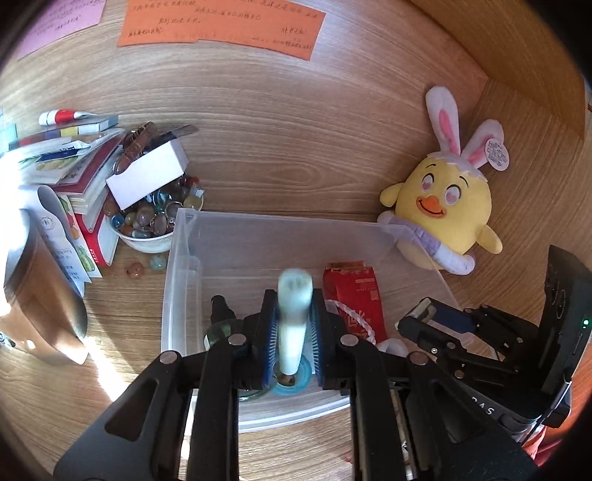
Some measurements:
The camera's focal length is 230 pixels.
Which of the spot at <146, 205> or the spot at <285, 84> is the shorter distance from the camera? spot at <146, 205>
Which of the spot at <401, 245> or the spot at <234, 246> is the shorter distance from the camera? spot at <234, 246>
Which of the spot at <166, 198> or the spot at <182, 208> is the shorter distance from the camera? spot at <182, 208>
